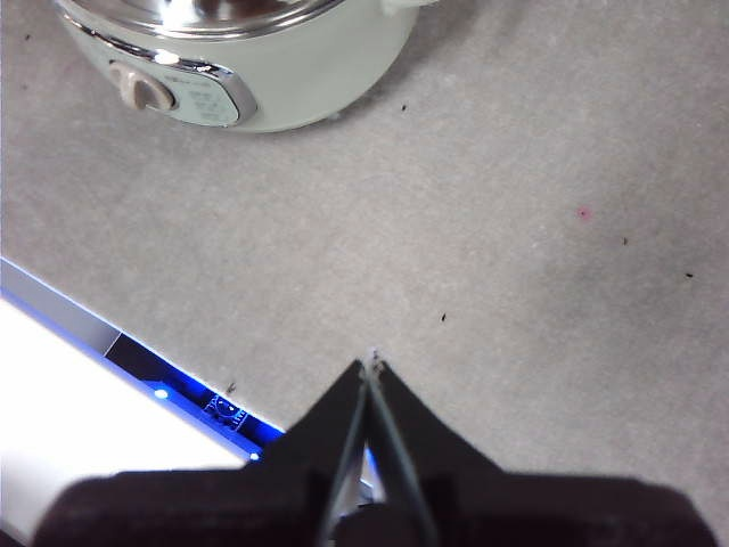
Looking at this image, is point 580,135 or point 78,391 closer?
point 78,391

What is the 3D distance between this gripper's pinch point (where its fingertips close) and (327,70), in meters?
0.242

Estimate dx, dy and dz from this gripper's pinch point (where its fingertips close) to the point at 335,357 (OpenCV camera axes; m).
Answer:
(-0.028, 0.037, 0.246)

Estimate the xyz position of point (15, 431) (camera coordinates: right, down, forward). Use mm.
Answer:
(-256, 114, 367)

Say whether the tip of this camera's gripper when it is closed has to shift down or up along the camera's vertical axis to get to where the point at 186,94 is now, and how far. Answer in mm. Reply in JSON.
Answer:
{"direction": "up", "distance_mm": 132}

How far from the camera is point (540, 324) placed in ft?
1.262

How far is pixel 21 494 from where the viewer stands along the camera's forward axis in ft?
1.182

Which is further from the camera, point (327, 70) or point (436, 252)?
point (436, 252)

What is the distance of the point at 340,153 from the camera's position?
0.401 m

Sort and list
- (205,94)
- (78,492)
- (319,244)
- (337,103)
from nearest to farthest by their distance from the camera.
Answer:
(78,492) → (205,94) → (337,103) → (319,244)

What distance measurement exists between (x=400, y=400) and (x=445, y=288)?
28.7 cm

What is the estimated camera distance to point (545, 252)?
1.287ft

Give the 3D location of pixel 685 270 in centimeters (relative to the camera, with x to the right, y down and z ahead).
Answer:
(23.6, -0.1, 39.1)

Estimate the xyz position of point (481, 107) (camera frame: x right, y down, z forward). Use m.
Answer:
(0.085, -0.130, 0.407)

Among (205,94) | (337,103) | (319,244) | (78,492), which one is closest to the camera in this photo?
(78,492)

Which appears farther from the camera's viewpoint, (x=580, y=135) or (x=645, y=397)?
(x=580, y=135)

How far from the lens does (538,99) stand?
0.408 metres

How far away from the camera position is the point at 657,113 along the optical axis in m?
0.407

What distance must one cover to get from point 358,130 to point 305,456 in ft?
1.151

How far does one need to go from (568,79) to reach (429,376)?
0.259m

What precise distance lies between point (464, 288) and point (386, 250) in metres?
0.066

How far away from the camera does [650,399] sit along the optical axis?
14.89 inches

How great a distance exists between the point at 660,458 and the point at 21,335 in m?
0.475

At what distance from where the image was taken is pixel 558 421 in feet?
1.232

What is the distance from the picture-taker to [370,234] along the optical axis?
1.289ft

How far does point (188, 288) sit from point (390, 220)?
0.160 meters

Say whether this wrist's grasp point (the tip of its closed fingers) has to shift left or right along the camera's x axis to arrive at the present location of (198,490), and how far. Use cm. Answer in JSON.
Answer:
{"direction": "left", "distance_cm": 1.8}
